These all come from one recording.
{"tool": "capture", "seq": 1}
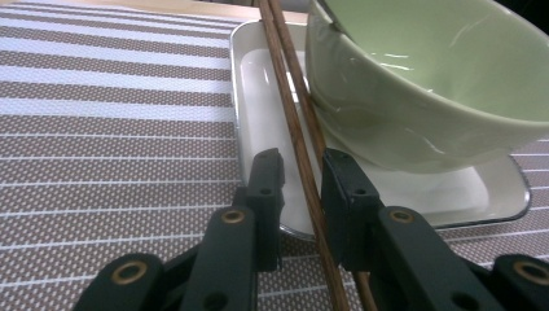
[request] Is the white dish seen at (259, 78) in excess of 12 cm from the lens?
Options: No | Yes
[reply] Yes
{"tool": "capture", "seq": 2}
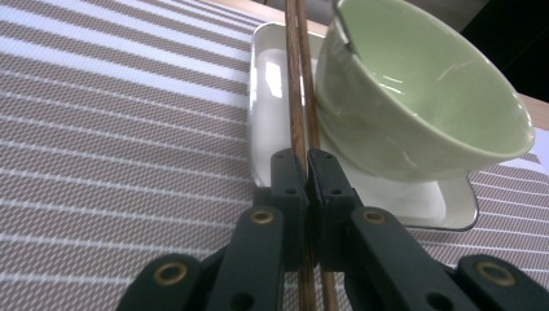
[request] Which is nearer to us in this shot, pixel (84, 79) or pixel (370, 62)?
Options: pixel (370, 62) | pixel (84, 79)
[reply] pixel (84, 79)
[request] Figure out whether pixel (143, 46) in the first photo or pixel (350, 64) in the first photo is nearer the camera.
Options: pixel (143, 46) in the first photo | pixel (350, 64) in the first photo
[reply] pixel (350, 64) in the first photo
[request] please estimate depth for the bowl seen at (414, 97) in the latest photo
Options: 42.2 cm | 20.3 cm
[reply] 20.3 cm
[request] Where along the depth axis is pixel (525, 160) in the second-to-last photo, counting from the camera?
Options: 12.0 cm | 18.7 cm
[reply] 18.7 cm
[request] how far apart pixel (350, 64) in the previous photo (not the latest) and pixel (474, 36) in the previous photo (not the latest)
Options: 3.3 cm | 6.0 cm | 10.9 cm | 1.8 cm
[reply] 10.9 cm
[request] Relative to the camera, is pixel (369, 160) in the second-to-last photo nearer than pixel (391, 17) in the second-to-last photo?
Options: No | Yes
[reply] Yes
